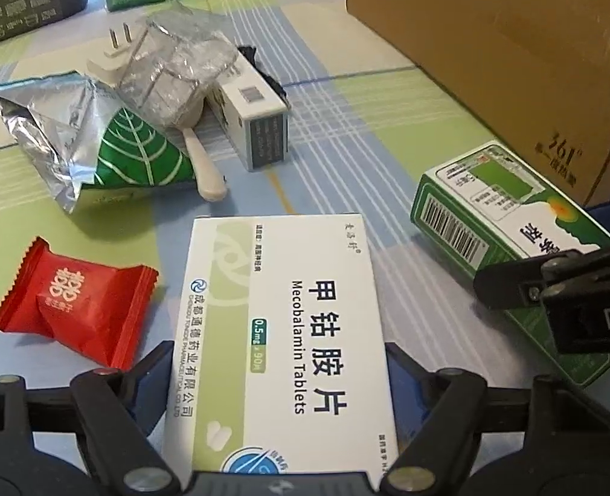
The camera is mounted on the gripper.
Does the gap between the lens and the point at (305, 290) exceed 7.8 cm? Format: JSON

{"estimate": true}

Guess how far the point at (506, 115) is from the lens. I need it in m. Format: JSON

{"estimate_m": 0.262}

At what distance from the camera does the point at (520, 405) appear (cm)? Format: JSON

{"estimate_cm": 8.7}

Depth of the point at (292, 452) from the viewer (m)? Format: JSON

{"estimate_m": 0.114}

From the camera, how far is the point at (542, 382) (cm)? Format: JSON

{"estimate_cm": 8.9}

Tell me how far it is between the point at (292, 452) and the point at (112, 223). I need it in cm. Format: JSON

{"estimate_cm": 16.0}

